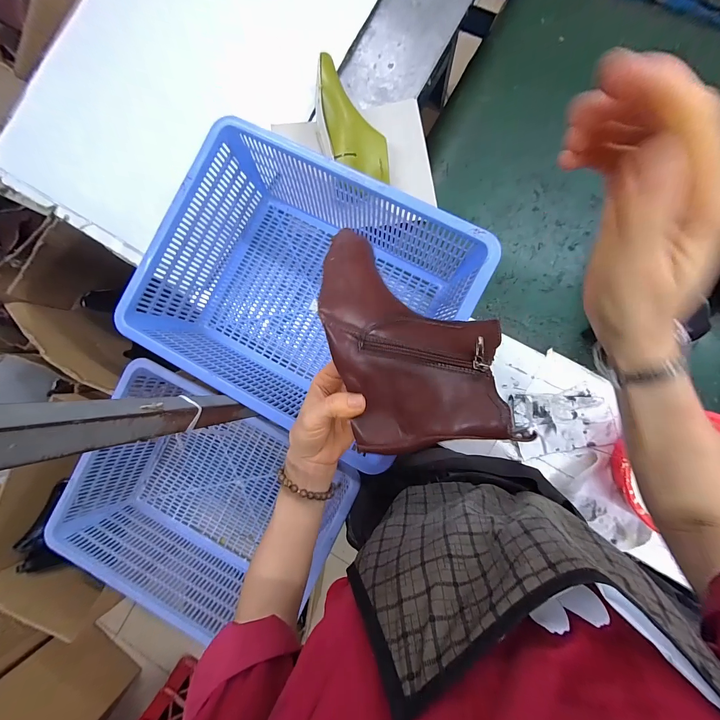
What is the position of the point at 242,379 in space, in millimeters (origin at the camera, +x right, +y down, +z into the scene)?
(-186, 30, 488)

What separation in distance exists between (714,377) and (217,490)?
0.996m

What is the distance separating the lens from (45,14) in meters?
0.703

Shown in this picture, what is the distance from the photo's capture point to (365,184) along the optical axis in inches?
17.32

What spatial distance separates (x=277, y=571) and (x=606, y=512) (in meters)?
0.542

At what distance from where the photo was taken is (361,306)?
0.292 metres

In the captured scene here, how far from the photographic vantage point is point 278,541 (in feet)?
1.110

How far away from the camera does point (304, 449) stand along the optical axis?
1.040ft

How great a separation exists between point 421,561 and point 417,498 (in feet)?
0.404

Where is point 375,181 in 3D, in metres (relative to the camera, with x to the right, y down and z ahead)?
(0.022, -0.253, 0.438)

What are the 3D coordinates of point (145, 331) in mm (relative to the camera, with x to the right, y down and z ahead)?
(-335, -45, 481)

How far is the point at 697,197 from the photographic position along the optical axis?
5.71 inches

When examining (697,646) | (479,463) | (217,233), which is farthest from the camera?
(217,233)

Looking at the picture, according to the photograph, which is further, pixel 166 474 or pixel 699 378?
pixel 166 474

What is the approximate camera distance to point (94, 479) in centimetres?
58.2

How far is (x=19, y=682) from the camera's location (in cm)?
102.0

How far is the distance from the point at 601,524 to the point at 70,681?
1690 millimetres

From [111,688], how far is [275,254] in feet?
5.400

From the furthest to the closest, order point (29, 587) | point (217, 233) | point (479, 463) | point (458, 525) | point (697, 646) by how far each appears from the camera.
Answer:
point (29, 587)
point (217, 233)
point (479, 463)
point (458, 525)
point (697, 646)

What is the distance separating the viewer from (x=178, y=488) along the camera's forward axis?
0.687 meters

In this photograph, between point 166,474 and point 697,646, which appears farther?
point 166,474

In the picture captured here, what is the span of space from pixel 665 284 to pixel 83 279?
151.9cm

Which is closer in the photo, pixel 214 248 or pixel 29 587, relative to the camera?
pixel 214 248
